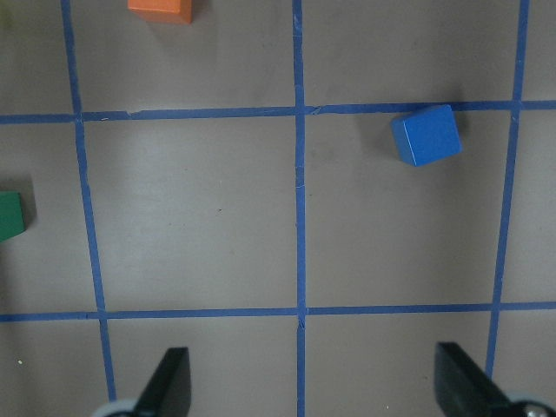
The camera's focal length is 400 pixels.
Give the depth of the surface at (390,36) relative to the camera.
about 42.9 cm
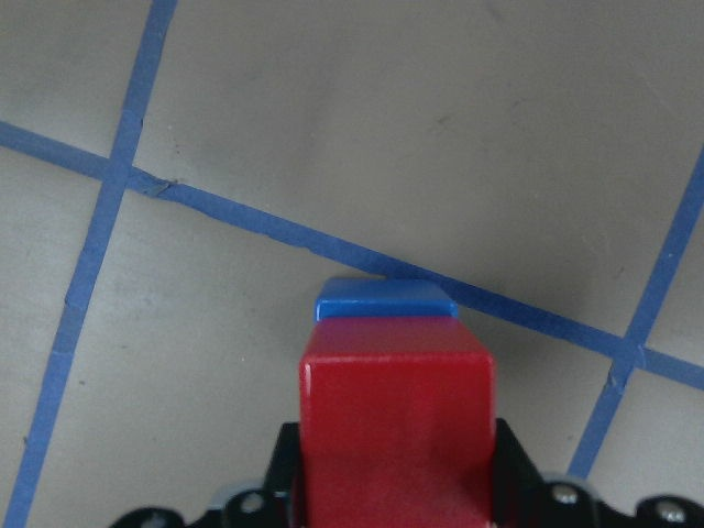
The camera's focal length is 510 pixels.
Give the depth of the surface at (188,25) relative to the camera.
about 21.2 cm
